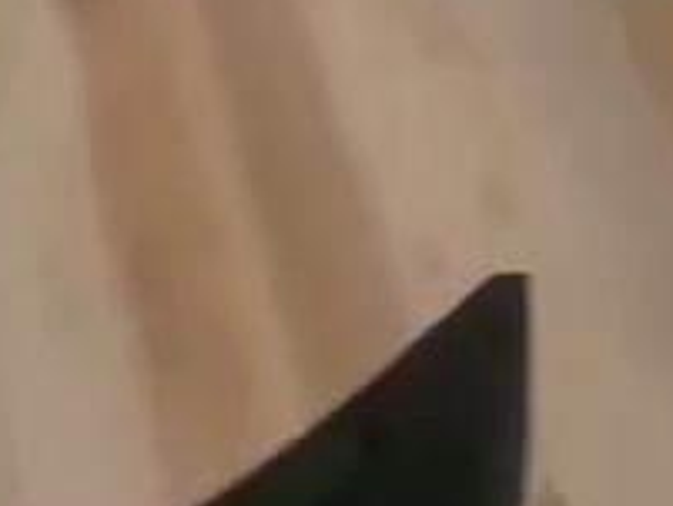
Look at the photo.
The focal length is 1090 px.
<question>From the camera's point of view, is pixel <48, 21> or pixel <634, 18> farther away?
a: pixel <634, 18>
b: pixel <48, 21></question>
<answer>b</answer>
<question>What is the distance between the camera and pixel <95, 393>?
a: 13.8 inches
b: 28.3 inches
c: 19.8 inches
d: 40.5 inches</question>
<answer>a</answer>
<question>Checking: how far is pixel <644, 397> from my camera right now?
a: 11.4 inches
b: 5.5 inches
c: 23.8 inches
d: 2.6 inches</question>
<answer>a</answer>
